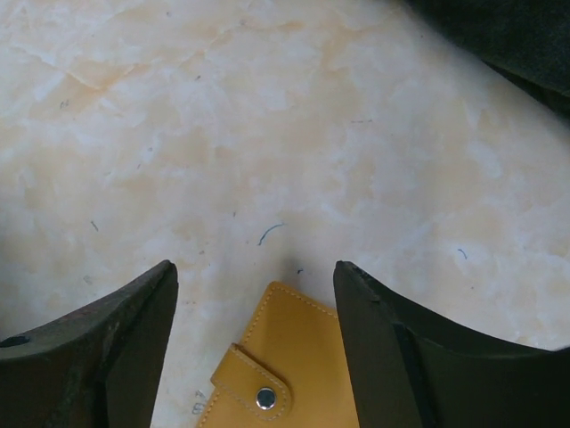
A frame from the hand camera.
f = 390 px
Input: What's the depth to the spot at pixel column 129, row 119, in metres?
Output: 0.24 m.
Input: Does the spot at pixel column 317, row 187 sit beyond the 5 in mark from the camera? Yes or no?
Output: Yes.
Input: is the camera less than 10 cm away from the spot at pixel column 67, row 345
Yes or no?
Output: Yes.
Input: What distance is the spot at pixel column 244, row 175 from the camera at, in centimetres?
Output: 23 cm.
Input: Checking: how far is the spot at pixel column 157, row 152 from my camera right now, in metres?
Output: 0.23 m.
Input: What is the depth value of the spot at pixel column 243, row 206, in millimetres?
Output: 224 mm.
